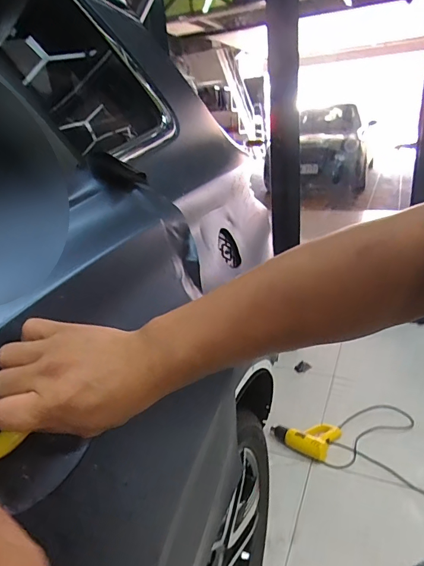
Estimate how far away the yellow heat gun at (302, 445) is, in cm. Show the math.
Edges: (272, 427), (328, 450)
Physical span: about 26.2 cm
Span in the image = sqrt((328 - 272)^2 + (450 - 427)^2) = 61 px
Focal length: about 390 px
Distance from the camera = focal length * physical span / span in the image = 390 * 26.2 / 61 = 167.5 cm
